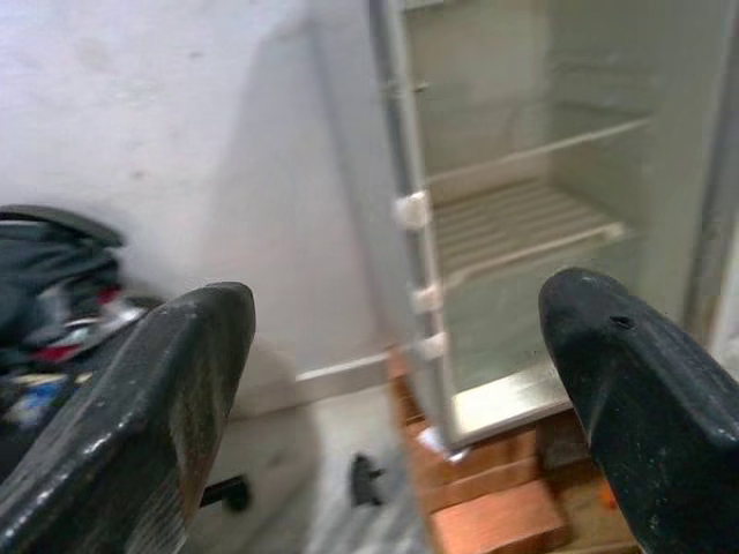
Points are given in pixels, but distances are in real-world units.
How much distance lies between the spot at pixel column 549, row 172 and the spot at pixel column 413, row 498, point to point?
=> about 72.1 centimeters
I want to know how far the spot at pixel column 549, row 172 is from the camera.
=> about 95.1 centimeters
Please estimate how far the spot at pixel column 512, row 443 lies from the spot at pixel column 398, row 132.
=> about 58.6 centimeters
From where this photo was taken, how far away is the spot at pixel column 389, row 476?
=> about 100.0 centimeters
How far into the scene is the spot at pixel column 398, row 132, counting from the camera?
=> about 50.8 centimeters
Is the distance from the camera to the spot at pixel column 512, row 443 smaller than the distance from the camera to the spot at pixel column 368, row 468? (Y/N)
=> Y
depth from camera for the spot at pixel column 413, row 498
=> about 94.9 centimeters
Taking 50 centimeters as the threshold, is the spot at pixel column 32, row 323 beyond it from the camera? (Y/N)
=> Y
